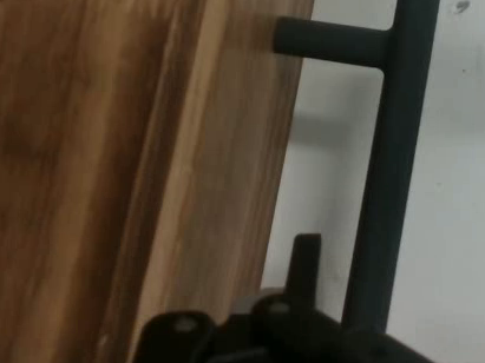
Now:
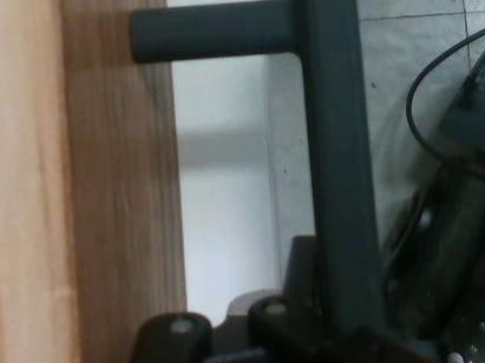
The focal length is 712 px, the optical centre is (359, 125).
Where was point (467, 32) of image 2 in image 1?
out of view
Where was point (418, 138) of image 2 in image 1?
out of view
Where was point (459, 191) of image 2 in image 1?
out of view
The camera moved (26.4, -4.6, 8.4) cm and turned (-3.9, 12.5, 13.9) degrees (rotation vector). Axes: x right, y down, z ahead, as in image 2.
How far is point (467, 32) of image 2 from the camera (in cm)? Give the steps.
In image 1: out of view, so can't triangulate
Estimated depth ≈ 84.6 cm
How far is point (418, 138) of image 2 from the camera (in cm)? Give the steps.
In image 1: out of view, so can't triangulate
Estimated depth ≈ 79.6 cm
